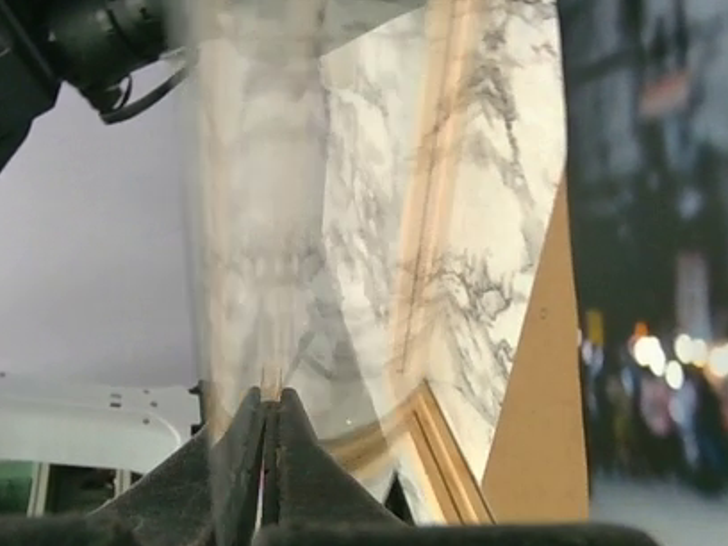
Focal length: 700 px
### Determine the distance from the surface at (652, 238) to the surface at (211, 537). Roughly is fine. Write numbers in words.
Eighteen centimetres

### Tell me which of the surface at (557, 11) and the surface at (363, 496) is more distant from the lens.
The surface at (557, 11)

### What is the distance between the surface at (620, 475) and the surface at (363, 496), measured point to point? Roughly is fine. Write numbers in words.
Eighteen centimetres

### Quick sanity check: the surface at (211, 537) more than 20 centimetres out from the camera?
No

